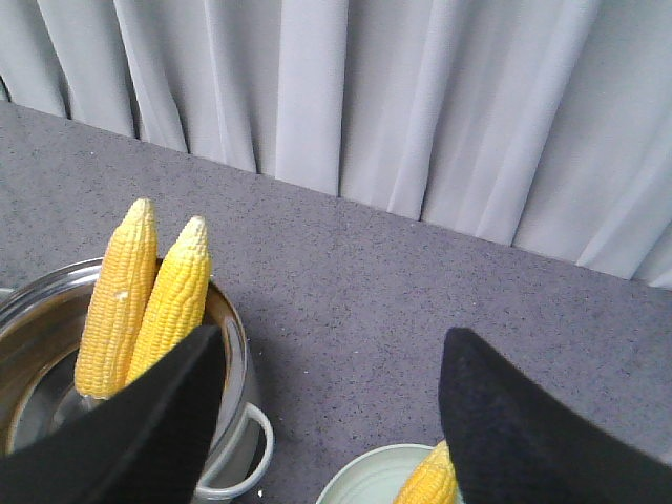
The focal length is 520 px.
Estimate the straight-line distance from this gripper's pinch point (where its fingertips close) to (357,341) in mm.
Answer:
487

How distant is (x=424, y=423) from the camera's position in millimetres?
534

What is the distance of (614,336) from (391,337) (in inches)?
10.51

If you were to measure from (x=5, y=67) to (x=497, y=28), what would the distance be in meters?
0.743

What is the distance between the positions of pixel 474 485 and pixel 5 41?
0.917m

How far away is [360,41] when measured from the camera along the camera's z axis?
59.2cm

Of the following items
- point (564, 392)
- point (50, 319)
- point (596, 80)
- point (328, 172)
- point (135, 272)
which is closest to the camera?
point (135, 272)

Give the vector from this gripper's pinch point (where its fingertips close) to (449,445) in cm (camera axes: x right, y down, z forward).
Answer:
(2.4, 1.5, -0.8)

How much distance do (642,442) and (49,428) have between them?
1.881 feet

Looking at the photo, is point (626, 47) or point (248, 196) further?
point (248, 196)

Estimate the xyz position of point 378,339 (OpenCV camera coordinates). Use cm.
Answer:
(5.0, 12.0, 60.2)

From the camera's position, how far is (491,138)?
621 mm

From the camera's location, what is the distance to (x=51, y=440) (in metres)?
0.071

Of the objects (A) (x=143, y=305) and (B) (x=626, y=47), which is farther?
(B) (x=626, y=47)

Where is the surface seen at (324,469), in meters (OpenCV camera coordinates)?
(-0.010, 0.223, 0.499)

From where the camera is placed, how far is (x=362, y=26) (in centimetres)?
57.9

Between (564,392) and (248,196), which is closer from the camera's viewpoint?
(564,392)

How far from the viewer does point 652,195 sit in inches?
23.01

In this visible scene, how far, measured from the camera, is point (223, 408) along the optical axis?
1.311ft

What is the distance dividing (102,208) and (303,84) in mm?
331

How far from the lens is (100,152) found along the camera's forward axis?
2.635ft

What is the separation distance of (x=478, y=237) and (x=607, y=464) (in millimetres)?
676

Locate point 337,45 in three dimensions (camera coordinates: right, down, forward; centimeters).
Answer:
(0.2, -21.4, 58.5)

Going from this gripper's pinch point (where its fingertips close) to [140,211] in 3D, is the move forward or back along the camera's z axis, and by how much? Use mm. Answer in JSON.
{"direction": "forward", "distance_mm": 325}

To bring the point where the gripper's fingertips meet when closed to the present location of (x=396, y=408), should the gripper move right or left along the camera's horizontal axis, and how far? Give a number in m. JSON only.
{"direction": "right", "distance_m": 0.063}

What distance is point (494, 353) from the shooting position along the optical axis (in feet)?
0.339

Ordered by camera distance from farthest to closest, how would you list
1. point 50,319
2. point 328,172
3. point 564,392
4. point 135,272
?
point 328,172
point 564,392
point 50,319
point 135,272
